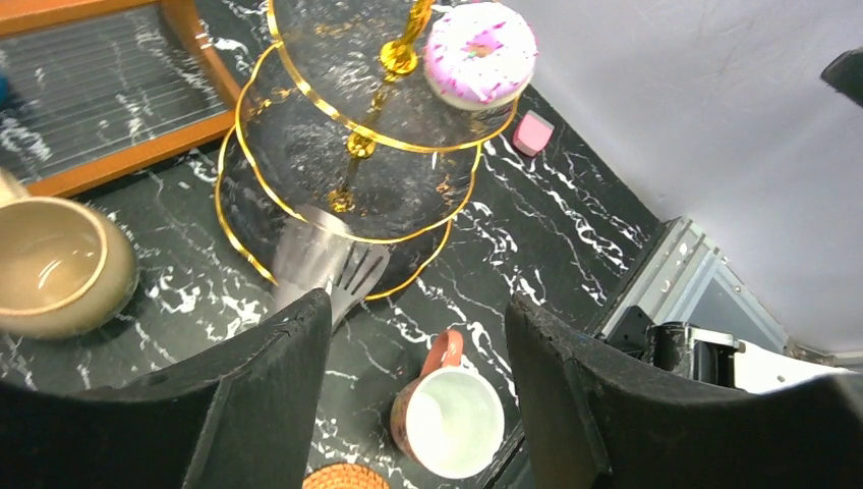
<question>Given a maximum fingertip travel of 20 inches, is the tan mug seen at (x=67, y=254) within reach of the gripper?</question>
<answer>yep</answer>
<question>Moving the pink donut horizontally to reach the tan mug: right or left?</question>
<answer>left</answer>
<question>When the pink donut is moved to the tan mug, is the motion up or down in the image?</question>
<answer>down</answer>
<question>Quick check: if the gripper pushes 3 inches straight ahead, do the fingertips go beyond the pink donut?</question>
<answer>nope</answer>
